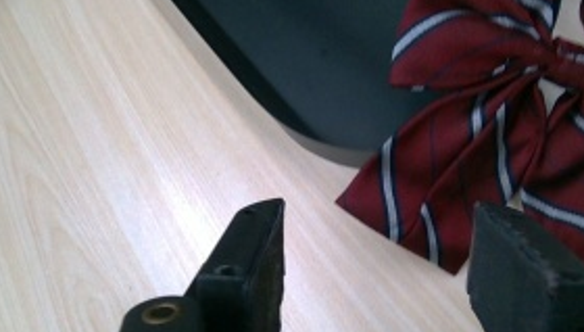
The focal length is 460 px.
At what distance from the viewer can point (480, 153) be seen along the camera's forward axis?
7.00 inches

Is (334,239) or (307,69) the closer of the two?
(334,239)

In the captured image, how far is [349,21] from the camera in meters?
0.249

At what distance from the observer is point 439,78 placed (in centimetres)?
17.3

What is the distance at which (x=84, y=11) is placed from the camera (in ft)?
1.049

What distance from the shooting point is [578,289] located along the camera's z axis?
61mm

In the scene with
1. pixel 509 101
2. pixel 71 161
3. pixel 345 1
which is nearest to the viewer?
pixel 509 101

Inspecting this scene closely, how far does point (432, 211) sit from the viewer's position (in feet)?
0.598

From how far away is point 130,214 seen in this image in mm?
258

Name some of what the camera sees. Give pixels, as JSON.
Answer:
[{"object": "bow tie", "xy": [543, 107]}]

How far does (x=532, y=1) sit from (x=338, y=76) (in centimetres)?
10.0

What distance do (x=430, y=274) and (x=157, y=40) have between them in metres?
0.212

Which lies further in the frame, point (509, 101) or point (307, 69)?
point (307, 69)

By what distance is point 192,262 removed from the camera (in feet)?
0.775

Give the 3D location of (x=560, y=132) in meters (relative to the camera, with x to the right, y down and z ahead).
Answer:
(0.107, -0.014, 0.172)

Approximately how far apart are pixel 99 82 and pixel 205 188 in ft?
0.355

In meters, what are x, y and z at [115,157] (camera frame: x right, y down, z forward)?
(-0.101, -0.004, 0.274)
